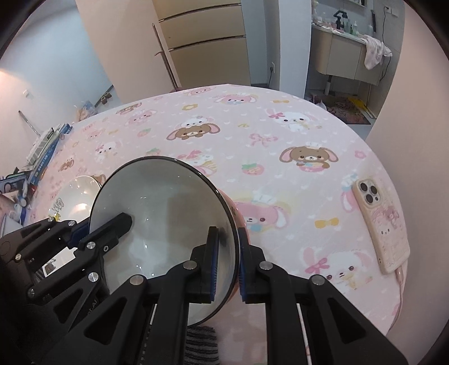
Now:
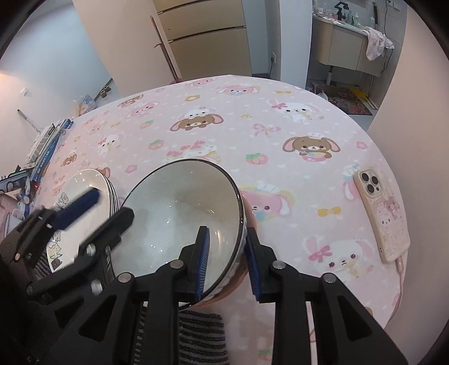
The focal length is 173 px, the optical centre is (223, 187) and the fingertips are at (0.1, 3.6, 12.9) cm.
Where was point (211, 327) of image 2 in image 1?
[203, 340]
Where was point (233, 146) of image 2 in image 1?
[229, 156]
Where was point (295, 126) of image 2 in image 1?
[292, 136]
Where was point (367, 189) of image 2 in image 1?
[365, 199]
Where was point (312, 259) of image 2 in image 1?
[309, 271]
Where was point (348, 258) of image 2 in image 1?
[346, 270]
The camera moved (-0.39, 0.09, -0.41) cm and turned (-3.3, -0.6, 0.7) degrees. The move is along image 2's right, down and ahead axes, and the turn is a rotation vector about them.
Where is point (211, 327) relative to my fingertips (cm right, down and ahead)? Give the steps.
In image 1: (203, 340)
Lens distortion: too large to triangulate
Depth ~ 13.7 cm
Right of the camera ~ -1.3 cm
Down from the camera ~ 14.8 cm
Offset = (right, down, depth) - fingertips = (-1.3, 14.8, 13.7) - (0.1, 3.6, 12.9) = (-1.4, 11.2, 0.8) cm
Would closing now pinch that exact spot? no
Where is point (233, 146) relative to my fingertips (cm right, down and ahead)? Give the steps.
In image 1: (229, 156)
Lens distortion: small
Without the rotation = (229, 156) rotated by (3.3, 0.6, -0.7) degrees = (230, 145)
Parallax in x = 230 - 233 = -3 px, too small to triangulate
Depth ~ 26.0 cm
Right of the camera = (x - centre x) * depth / focal length = (233 - 223) * 26.0 / 173 = 1.5 cm
Down from the camera = (y - centre y) * depth / focal length = (146 - 187) * 26.0 / 173 = -6.2 cm
Offset = (right, down, depth) - fingertips = (1.5, -6.2, 26.0) - (0.1, 3.6, 12.9) = (1.4, -9.8, 13.1) cm
Would closing now pinch that exact spot? no
